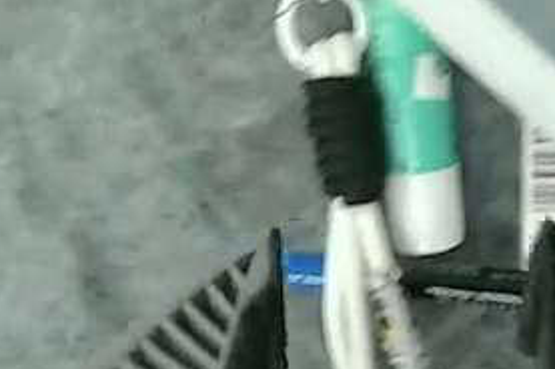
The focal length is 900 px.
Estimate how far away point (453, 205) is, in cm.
23.4
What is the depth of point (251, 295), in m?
0.117
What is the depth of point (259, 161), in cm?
24.0
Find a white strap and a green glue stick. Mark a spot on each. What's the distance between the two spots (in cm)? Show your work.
White strap: at (343, 135), depth ≈ 21.8 cm
Green glue stick: at (413, 135), depth ≈ 22.5 cm
Difference across the image ≈ 1.7 cm
Depth difference = 22.5 - 21.8 = 0.7 cm
Distance = √(difference across the image² + depth difference²) = √(1.7² + 0.7²) = 1.8 cm
